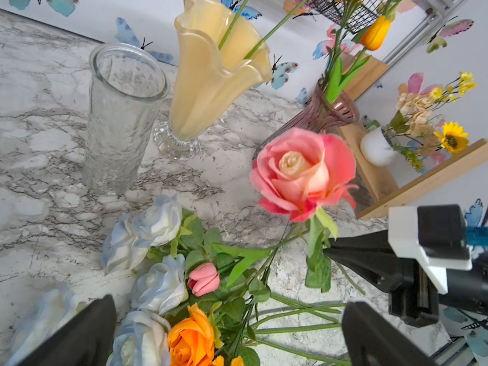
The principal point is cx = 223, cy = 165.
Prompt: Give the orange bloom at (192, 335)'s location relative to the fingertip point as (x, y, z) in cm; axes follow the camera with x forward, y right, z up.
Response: (16.6, -3.8, -11.1)

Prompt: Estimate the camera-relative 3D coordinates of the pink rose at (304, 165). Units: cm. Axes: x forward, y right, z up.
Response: (17.2, 5.3, 0.4)

